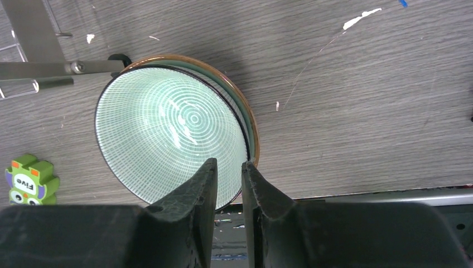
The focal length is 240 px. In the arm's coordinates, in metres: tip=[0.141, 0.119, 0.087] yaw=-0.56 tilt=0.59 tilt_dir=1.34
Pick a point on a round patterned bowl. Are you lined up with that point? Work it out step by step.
Round patterned bowl: at (171, 123)
Spot straight below the gripper: (237, 150)
Error right in the picture ≈ -0.060 m
Error up in the picture ≈ 0.012 m
Picture right, in the arm's axes = (cos(yaw), sin(yaw)) = (cos(-0.56), sin(-0.56)) = (0.847, -0.531)
Picture up, in the arm's axes = (-sin(yaw), cos(yaw)) = (0.531, 0.847)
Move = error right * picture right + error up * picture up = -0.060 * (0.847, -0.531) + 0.012 * (0.531, 0.847) = (-0.044, 0.042) m
Target = tip + move = (0.141, 0.119) + (-0.044, 0.042) = (0.097, 0.161) m
Distance to move = sqrt((-0.044)^2 + 0.042^2) = 0.061 m
Lined up (within 0.02 m)? 0.061 >= 0.02, so no
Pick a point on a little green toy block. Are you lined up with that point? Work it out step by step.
Little green toy block: at (32, 181)
Spot straight below the gripper: (237, 150)
Error right in the picture ≈ -0.248 m
Error up in the picture ≈ -0.069 m
Picture right, in the arm's axes = (cos(yaw), sin(yaw)) = (cos(-0.56), sin(-0.56)) = (0.847, -0.531)
Picture up, in the arm's axes = (-sin(yaw), cos(yaw)) = (0.531, 0.847)
Move = error right * picture right + error up * picture up = -0.248 * (0.847, -0.531) + (-0.069) * (0.531, 0.847) = (-0.247, 0.073) m
Target = tip + move = (0.141, 0.119) + (-0.247, 0.073) = (-0.106, 0.192) m
Distance to move = sqrt((-0.247)^2 + 0.073^2) = 0.258 m
Lined up (within 0.02 m)? 0.258 >= 0.02, so no
